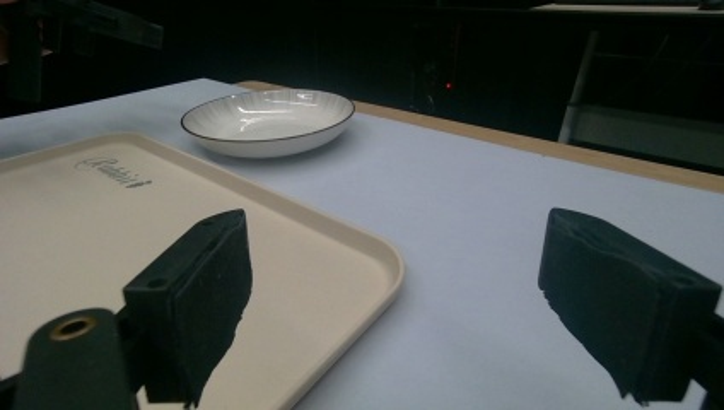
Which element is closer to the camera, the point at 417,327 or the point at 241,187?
the point at 417,327

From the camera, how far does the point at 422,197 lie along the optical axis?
0.298m

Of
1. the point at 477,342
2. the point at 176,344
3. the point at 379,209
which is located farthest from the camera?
the point at 379,209

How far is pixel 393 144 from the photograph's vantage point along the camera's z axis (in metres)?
0.393

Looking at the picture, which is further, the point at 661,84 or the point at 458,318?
the point at 661,84

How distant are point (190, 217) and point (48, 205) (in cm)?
12.0

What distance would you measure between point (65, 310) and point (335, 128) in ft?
0.813

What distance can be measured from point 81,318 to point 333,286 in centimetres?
15.4

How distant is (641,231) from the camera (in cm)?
25.4

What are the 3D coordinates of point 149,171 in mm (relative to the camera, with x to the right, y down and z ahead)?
(-193, -30, 336)

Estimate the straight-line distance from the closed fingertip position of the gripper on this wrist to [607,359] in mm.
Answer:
61

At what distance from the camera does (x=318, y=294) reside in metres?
0.204

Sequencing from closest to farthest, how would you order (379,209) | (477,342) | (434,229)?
1. (477,342)
2. (434,229)
3. (379,209)

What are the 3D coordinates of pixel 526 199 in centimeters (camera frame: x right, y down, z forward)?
(13.1, -0.4, 29.4)

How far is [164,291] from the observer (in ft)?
0.198

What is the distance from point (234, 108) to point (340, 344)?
0.363 meters

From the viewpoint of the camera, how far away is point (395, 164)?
1.147 ft

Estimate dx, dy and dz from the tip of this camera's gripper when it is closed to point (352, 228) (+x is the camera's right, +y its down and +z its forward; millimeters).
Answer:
(-14, 8, 123)

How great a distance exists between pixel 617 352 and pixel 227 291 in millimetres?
79

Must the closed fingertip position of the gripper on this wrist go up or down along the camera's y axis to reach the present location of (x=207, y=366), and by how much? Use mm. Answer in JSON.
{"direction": "down", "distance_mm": 25}

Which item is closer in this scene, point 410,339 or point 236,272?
point 236,272

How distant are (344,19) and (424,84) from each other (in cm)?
47.4

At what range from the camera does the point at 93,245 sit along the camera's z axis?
244mm

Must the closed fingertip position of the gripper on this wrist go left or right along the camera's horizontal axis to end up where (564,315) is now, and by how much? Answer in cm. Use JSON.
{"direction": "right", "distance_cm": 3.8}

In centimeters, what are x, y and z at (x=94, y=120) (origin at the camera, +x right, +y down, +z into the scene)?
(-33.6, -10.6, 46.4)

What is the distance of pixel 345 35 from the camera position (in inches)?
59.49

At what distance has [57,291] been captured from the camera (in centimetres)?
20.8
